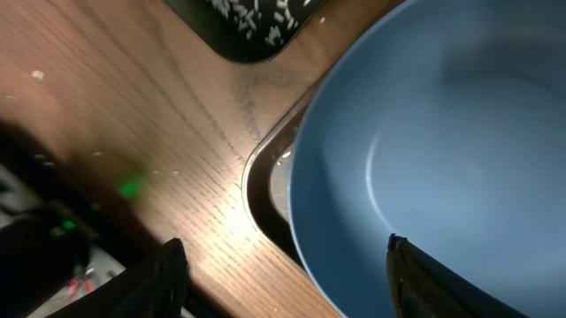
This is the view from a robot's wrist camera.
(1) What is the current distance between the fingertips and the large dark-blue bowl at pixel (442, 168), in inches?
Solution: 5.2 inches
